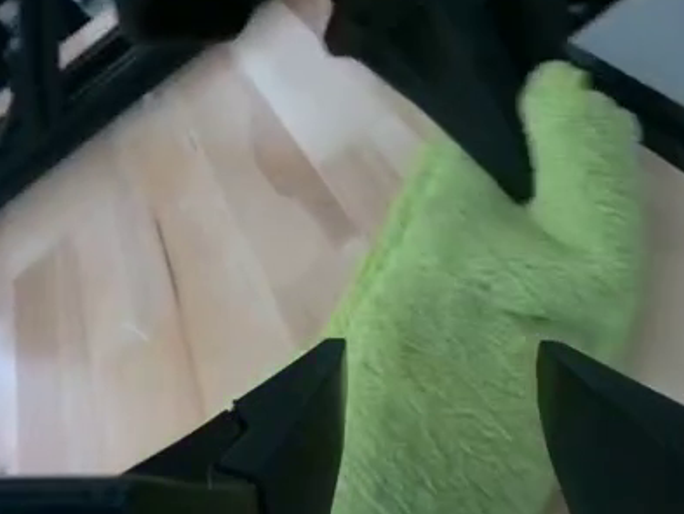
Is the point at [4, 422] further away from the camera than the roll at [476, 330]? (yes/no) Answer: yes
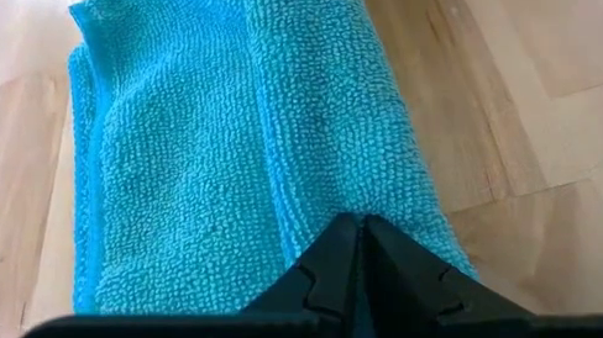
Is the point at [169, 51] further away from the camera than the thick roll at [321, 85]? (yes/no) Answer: yes
